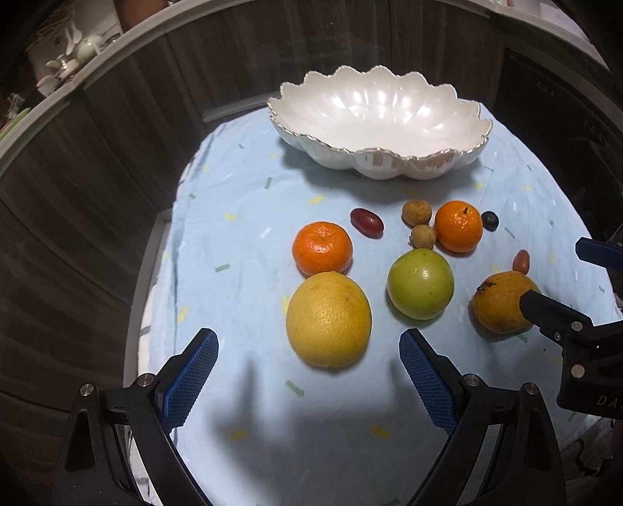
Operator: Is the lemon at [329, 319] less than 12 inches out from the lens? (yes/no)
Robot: Yes.
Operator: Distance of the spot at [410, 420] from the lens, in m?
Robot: Approximately 0.13 meters.
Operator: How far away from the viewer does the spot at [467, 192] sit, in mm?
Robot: Approximately 218 millimeters.
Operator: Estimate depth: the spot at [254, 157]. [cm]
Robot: Approximately 29 centimeters.
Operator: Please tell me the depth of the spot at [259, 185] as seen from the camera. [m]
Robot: Approximately 0.26 meters.
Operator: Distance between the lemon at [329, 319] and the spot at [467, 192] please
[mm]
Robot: Approximately 223 millimeters.
